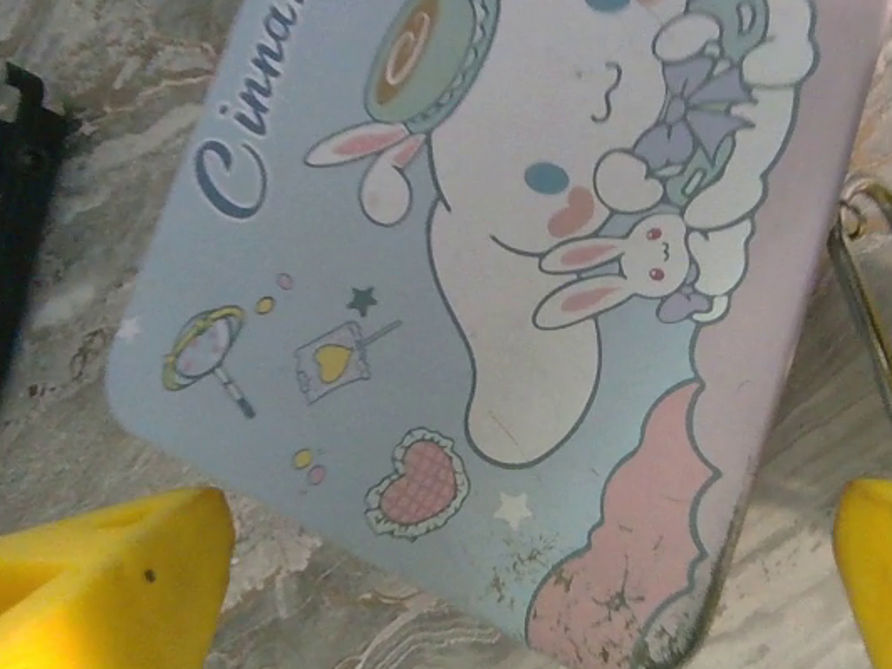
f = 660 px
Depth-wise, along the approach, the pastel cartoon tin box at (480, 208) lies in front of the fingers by 0.04m.
